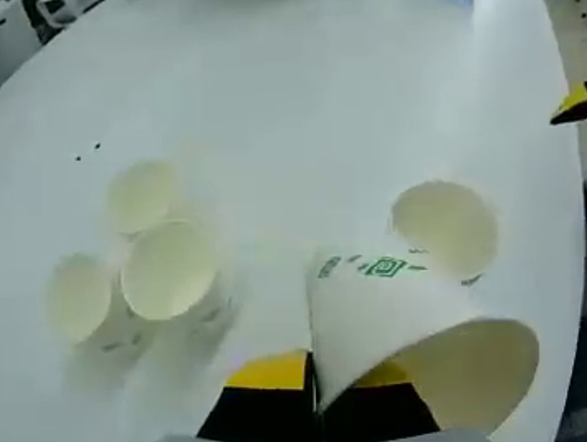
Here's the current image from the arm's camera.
The z-distance from the camera to the lone upright cup at (x=443, y=225) is 0.200 m.
The z-distance from the camera to the surface at (x=207, y=86) is 0.452 m.
The z-distance from the camera to the surface at (x=37, y=10) is 1.696 m.
The z-distance from the camera to the surface at (x=129, y=33) is 0.607 m.
The z-distance from the camera to the surface at (x=232, y=242) is 0.320 m.
